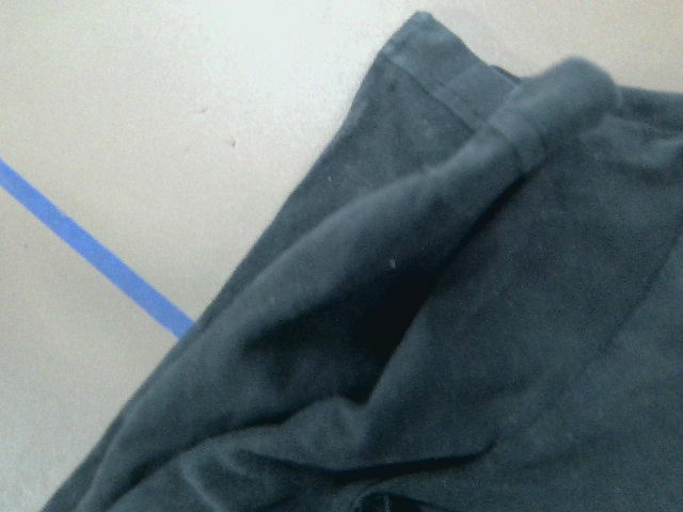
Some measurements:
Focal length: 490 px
The distance from the camera to the point at (556, 52) is 17.8 cm.
The camera sees the point at (250, 115) at a depth of 20.4 cm.
Between the point at (642, 89) and the point at (144, 353), the lens is nearest to the point at (642, 89).
From the lens, the point at (65, 38) is about 23.2 cm away.
The z-distance from the camera to the point at (554, 433) is 16.6 cm.
The point at (107, 207) is at a depth of 21.6 cm.
The estimated distance from the point at (554, 433) to the point at (642, 89) is 12.2 cm.
